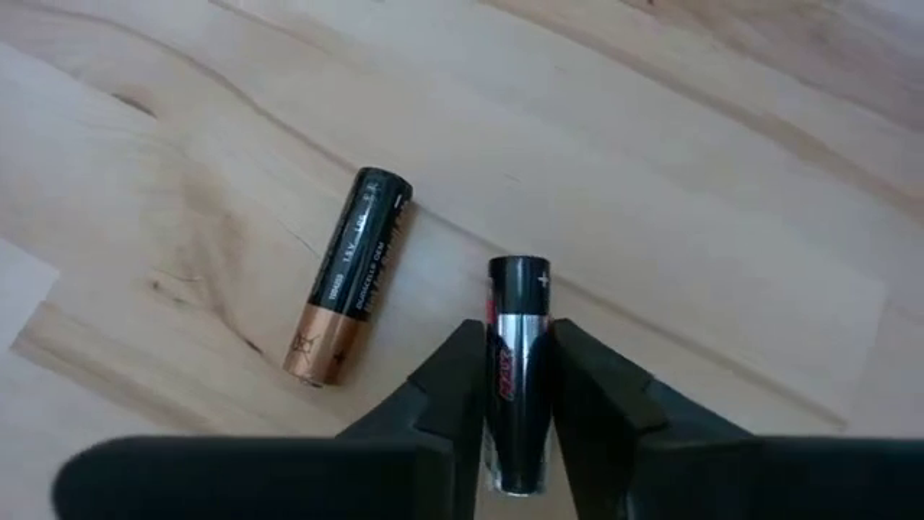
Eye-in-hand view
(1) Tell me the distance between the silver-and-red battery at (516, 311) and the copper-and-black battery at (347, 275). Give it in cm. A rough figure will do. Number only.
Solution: 4
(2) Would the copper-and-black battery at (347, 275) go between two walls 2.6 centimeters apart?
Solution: Yes.
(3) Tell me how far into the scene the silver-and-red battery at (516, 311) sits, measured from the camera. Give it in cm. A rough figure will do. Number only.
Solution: 9
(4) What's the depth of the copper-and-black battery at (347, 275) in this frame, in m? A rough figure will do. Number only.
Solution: 0.10
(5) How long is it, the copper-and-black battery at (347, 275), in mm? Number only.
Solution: 49
